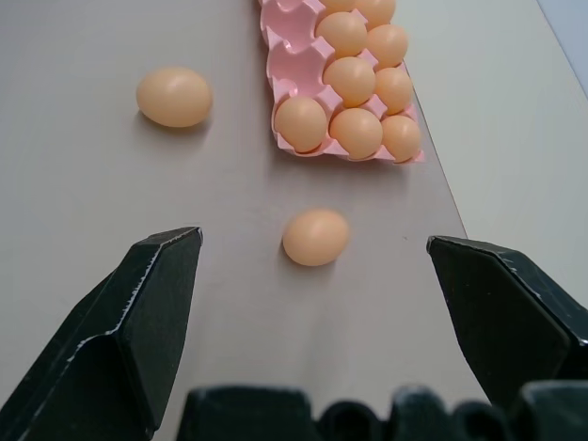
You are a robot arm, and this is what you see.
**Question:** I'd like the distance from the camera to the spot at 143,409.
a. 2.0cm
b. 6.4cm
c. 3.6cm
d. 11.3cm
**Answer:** b. 6.4cm

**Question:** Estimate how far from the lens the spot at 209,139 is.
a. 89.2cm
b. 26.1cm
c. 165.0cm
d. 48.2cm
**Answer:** b. 26.1cm

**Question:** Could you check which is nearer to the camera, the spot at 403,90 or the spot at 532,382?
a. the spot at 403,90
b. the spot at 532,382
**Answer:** b. the spot at 532,382

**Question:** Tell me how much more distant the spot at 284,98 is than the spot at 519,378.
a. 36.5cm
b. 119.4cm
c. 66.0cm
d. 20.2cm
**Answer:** d. 20.2cm

